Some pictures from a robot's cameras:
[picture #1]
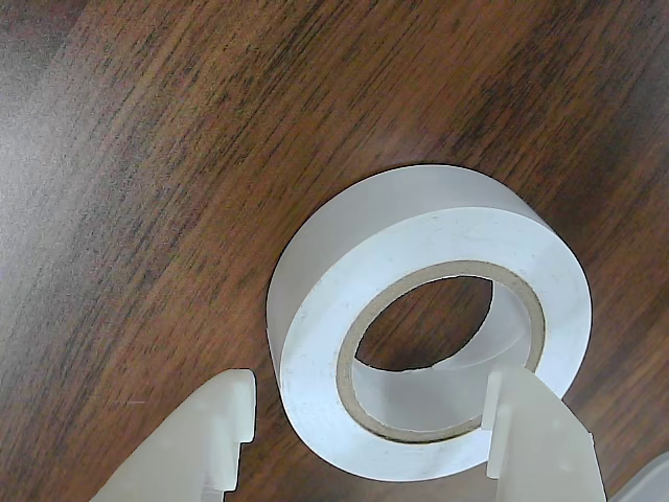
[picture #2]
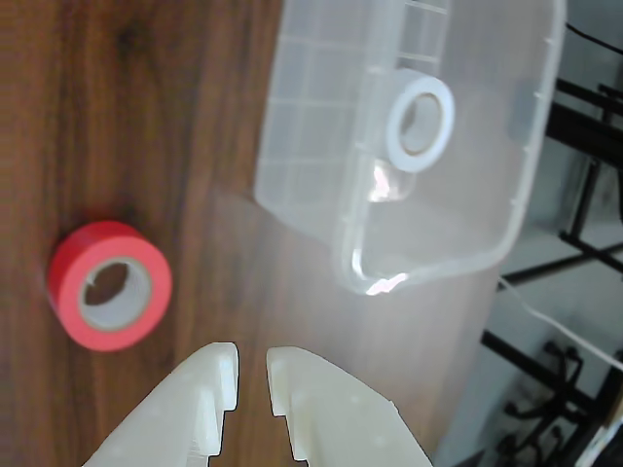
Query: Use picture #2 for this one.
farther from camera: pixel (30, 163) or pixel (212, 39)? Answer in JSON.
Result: {"result": "pixel (212, 39)"}
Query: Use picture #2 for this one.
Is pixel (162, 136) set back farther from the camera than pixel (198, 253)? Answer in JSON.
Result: {"result": false}
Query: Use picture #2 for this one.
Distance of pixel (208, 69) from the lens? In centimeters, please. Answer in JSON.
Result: {"result_cm": 18.3}
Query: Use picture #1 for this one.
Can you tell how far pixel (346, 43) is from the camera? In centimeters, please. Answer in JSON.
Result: {"result_cm": 9.2}
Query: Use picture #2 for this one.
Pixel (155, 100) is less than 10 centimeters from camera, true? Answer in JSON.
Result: {"result": false}
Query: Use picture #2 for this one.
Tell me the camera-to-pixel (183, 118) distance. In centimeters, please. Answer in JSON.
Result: {"result_cm": 18.3}
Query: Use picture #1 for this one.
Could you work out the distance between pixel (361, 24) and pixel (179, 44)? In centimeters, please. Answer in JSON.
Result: {"result_cm": 6.3}
